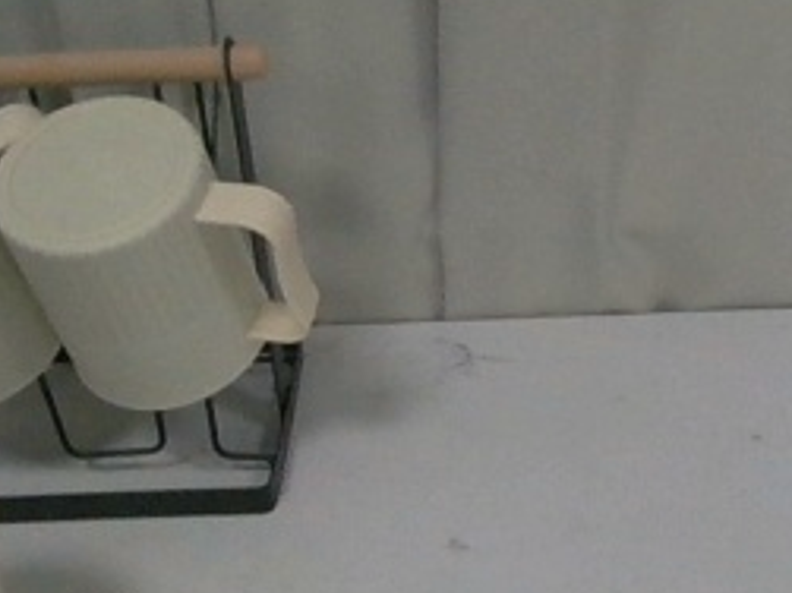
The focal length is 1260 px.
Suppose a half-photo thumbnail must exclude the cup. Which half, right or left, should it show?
Right
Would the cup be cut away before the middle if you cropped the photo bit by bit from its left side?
Yes
